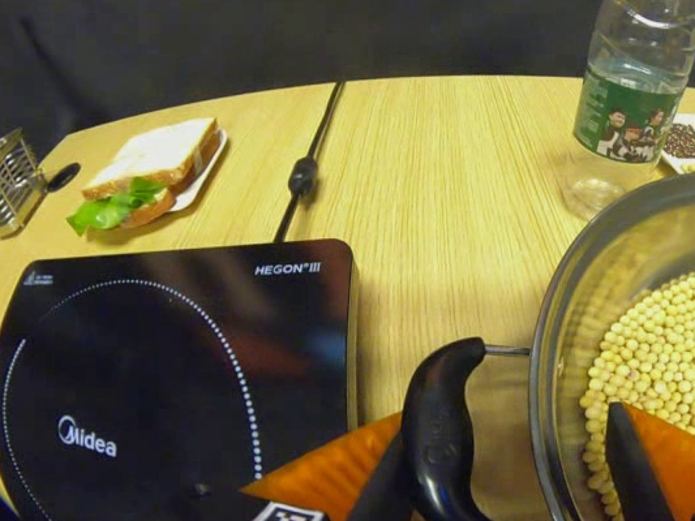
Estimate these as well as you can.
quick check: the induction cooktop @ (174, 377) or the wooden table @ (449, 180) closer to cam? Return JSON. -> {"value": "induction cooktop"}
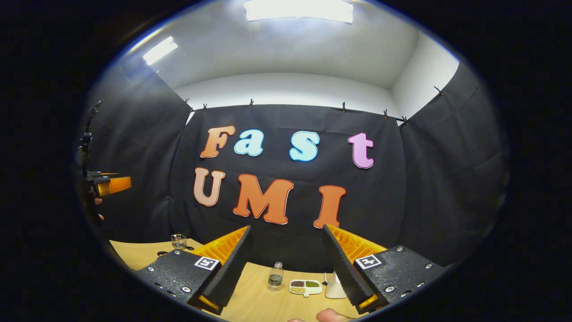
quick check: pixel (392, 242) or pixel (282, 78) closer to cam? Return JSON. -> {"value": "pixel (392, 242)"}
